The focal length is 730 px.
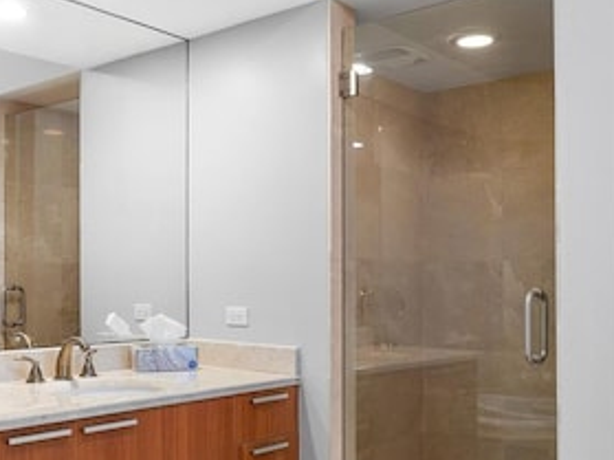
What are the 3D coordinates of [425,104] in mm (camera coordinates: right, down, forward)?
(461, -481, 2876)

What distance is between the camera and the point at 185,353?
2756 mm

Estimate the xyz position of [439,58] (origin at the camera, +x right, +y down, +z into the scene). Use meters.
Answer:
(0.50, -0.65, 2.83)

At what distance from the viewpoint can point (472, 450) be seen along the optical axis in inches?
106

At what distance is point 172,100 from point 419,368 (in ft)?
5.03

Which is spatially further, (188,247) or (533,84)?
(188,247)

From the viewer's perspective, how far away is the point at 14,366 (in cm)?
256

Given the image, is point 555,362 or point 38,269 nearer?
point 555,362

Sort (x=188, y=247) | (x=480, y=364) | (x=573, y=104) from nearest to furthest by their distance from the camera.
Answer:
(x=573, y=104), (x=480, y=364), (x=188, y=247)

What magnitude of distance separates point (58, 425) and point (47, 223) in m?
1.03

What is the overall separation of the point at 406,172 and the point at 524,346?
2.70 ft

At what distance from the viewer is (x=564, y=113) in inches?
85.5

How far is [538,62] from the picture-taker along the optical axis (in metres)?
2.49

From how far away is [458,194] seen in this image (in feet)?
9.04

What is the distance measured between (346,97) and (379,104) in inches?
6.3

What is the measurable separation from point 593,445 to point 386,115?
1.45 metres

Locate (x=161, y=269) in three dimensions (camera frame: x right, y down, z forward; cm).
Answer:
(-61, 17, 306)

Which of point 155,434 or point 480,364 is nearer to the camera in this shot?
point 155,434

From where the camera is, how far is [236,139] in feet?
9.83

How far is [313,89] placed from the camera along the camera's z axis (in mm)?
2758

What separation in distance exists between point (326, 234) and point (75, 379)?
3.52 ft

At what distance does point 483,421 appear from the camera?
8.61 feet

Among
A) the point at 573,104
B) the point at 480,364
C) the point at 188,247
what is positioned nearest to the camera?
the point at 573,104
